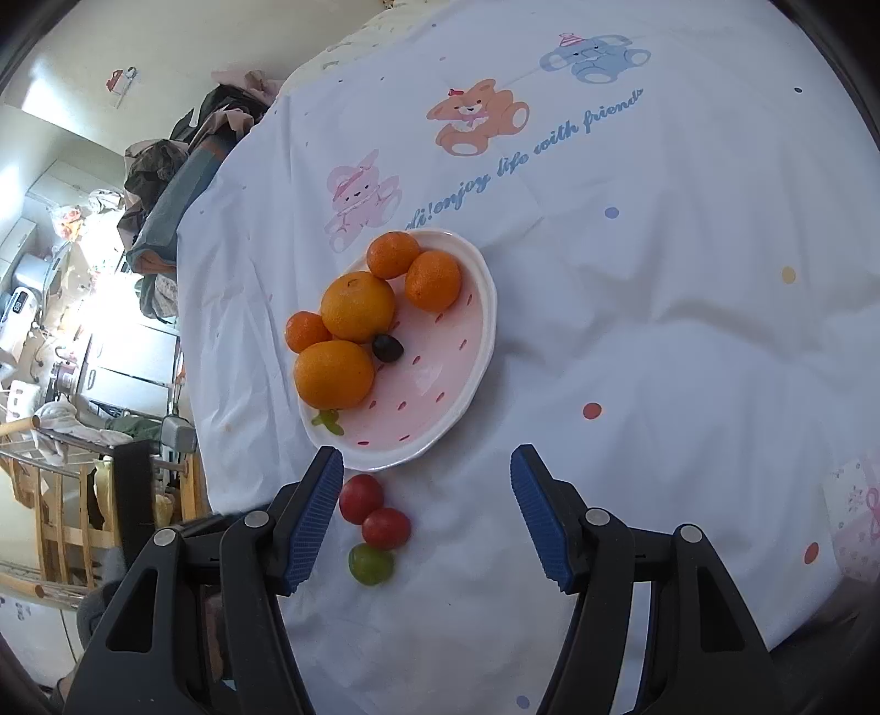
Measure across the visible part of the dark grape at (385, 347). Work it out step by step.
Actual size ≈ 2.6 cm
Edge pixels: (374, 336), (398, 360)
Size in the image = √((398 − 374)² + (360 − 336)²) = 34 px
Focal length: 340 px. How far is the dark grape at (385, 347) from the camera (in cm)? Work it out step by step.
Distance = focal length × actual size / size in the image = 340 × 2.6 / 34 = 26.0 cm
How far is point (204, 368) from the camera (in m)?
0.434
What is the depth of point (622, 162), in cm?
18.6
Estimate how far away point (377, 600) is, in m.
0.202
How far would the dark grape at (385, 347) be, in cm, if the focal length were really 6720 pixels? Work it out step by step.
Distance = focal length × actual size / size in the image = 6720 × 2.6 / 34 = 513.9 cm
